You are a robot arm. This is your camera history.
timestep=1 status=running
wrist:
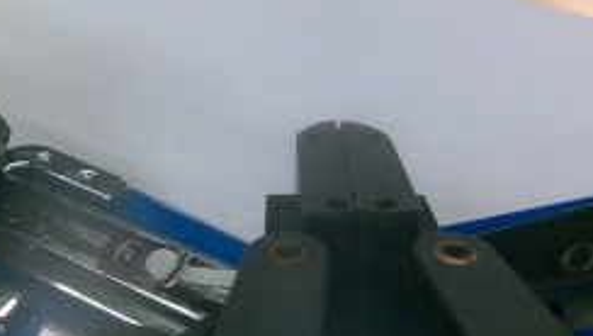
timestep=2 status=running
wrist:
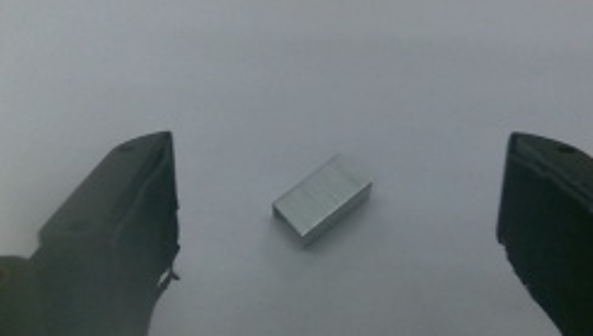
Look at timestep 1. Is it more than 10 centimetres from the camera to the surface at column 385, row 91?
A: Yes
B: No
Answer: A
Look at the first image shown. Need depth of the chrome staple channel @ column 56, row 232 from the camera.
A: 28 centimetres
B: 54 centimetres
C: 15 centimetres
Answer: C
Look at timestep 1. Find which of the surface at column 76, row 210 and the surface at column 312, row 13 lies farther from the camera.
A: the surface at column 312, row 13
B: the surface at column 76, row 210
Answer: A
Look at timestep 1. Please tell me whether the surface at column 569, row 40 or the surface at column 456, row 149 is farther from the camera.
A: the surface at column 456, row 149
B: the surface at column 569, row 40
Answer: B
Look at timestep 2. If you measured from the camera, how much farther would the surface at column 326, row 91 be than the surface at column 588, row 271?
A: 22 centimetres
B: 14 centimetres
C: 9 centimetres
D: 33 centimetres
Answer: C
